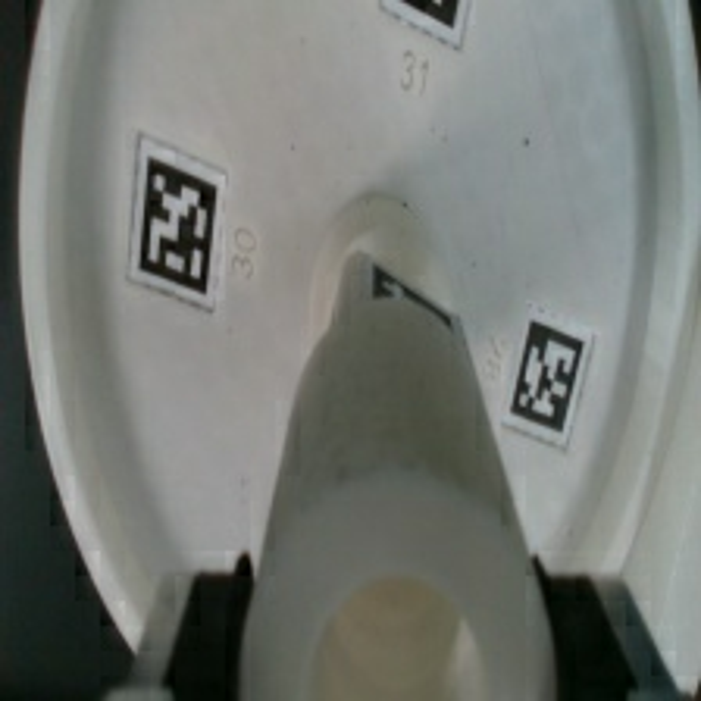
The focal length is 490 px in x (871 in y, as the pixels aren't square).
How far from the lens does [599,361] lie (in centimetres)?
17.2

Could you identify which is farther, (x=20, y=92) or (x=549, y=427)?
(x=549, y=427)

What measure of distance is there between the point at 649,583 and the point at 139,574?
17.6 cm

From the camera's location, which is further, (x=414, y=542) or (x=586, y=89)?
(x=586, y=89)

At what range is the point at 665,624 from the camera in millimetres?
169

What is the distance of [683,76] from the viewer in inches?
5.71

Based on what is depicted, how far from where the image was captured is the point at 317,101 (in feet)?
0.48

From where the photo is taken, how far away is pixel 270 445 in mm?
166

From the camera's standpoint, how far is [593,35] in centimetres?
14.9

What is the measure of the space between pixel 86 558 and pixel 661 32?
19.7cm

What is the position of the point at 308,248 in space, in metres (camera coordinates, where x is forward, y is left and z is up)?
(0.154, 0.015, 0.017)

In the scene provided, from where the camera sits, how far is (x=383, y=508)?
0.07 m

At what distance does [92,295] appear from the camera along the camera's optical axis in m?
0.15

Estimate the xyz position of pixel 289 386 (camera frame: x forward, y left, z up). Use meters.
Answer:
(0.162, 0.022, -0.008)

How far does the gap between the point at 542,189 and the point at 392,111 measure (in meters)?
0.05

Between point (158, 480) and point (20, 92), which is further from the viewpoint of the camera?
point (158, 480)

